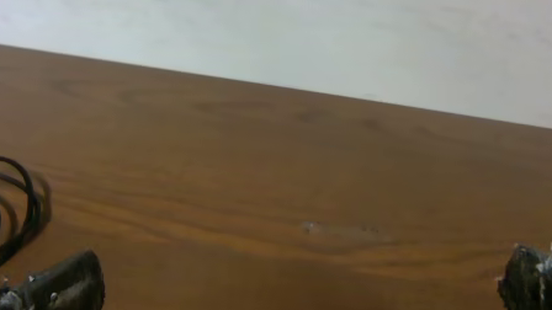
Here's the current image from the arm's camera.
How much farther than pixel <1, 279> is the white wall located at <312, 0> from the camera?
26.5 centimetres
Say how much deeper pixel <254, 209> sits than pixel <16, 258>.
7.2 centimetres
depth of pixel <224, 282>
30.3 centimetres
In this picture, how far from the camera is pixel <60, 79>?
55.9 centimetres
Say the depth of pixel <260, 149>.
46.4 centimetres
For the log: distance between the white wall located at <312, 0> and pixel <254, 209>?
32.9 centimetres
